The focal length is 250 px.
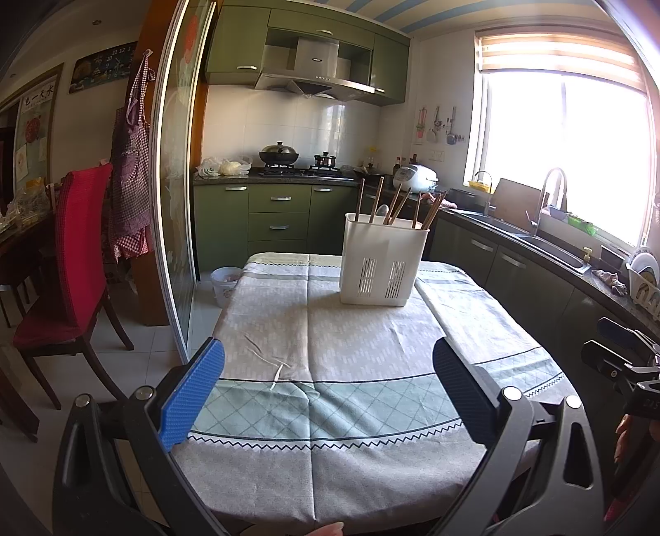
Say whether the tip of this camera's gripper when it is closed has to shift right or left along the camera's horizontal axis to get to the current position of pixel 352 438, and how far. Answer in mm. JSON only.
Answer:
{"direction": "right", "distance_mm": 26}

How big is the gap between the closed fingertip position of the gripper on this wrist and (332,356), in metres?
0.23

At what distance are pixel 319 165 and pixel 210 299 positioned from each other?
140.3cm

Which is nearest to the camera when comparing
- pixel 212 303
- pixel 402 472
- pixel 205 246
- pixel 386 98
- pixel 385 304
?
pixel 402 472

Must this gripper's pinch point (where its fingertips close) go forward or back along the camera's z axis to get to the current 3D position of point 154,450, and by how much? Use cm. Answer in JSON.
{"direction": "back", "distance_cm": 8.9}

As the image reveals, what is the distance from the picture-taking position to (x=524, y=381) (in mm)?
293

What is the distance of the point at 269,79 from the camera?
1.54 m

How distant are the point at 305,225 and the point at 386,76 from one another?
62.51 inches

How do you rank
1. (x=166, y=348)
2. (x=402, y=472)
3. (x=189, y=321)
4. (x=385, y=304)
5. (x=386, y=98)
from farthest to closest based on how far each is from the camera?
(x=386, y=98), (x=189, y=321), (x=166, y=348), (x=385, y=304), (x=402, y=472)

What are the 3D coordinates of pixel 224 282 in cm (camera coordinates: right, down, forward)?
(-65.8, 7.6, 152.0)

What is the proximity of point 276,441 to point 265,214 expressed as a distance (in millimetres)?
1748

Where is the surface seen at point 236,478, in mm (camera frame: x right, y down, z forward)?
(-86, 196, 167)

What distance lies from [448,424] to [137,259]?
1463 millimetres

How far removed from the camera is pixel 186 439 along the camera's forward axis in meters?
0.19

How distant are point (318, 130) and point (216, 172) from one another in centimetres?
106.6

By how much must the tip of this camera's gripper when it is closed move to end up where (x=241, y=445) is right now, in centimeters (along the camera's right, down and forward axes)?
(-8.8, 14.3, 7.1)

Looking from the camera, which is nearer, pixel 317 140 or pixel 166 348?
pixel 166 348

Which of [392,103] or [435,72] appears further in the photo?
[392,103]

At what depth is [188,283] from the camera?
4.825ft

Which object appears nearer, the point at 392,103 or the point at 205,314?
the point at 205,314

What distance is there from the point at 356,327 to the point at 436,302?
210mm

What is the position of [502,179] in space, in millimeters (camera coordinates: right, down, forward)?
(1171, -605, 1328)

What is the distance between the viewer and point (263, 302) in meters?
0.45

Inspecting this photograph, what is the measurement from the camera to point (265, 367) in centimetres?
31.2

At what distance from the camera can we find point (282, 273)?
1.837ft

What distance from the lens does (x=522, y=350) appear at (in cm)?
36.4

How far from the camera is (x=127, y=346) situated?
1.04m
